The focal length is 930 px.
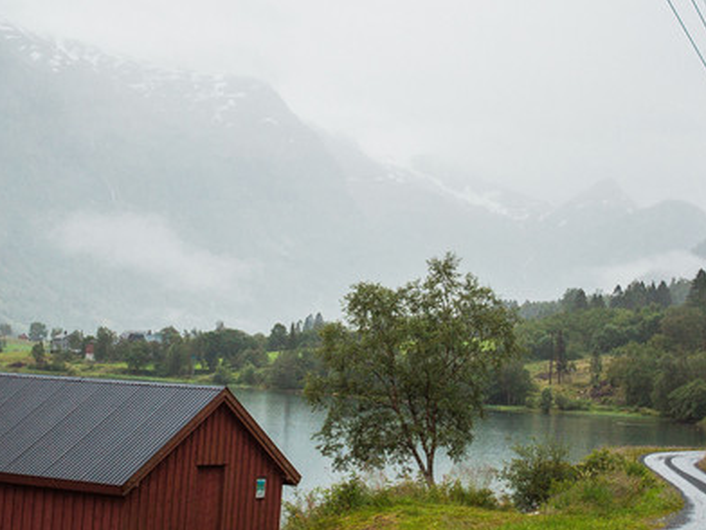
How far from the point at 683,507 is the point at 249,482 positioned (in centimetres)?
1459

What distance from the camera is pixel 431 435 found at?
136ft

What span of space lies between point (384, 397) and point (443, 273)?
605 centimetres

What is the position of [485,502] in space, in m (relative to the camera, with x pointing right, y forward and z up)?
(4.10, 30.91, -7.49)

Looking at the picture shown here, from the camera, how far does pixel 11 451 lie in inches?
797

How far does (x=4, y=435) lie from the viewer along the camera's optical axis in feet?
68.3

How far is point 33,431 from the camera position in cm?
2073

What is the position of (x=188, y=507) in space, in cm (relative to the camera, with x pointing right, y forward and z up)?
(-382, 2152, -554)

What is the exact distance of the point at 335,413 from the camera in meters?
41.9

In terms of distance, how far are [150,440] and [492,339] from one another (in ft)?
78.7

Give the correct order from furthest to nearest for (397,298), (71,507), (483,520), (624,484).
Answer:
(397,298) → (624,484) → (483,520) → (71,507)

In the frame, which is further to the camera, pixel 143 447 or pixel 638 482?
pixel 638 482

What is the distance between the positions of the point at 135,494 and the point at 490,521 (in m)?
8.90

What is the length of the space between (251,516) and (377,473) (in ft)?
42.1

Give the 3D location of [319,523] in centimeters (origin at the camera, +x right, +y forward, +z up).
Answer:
(-106, 2819, -760)

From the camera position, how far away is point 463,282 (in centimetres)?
4222

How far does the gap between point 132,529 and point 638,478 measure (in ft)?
74.9

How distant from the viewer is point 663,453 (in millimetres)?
67426

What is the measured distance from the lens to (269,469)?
83.0 feet

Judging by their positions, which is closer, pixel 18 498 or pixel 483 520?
pixel 18 498

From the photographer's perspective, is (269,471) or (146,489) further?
(269,471)

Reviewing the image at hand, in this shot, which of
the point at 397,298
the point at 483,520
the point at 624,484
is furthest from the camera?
the point at 397,298

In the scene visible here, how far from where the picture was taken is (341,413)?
138ft
